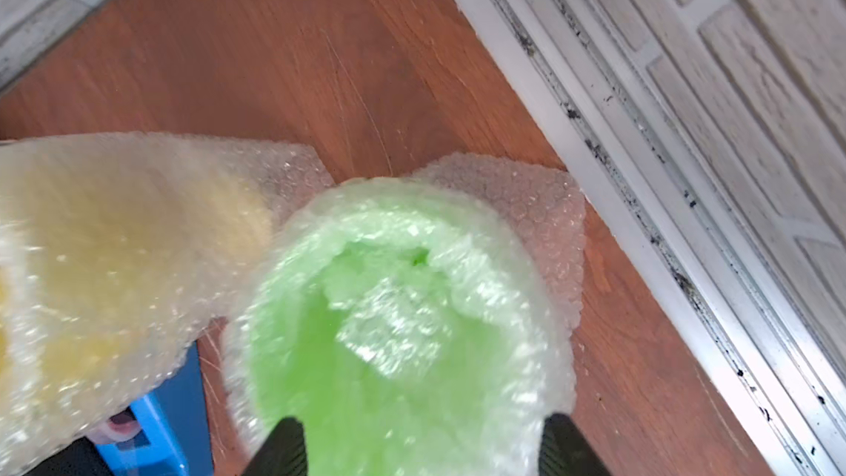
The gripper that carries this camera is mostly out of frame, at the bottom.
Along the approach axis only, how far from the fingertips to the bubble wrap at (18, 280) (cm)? About 5.8cm along the axis.
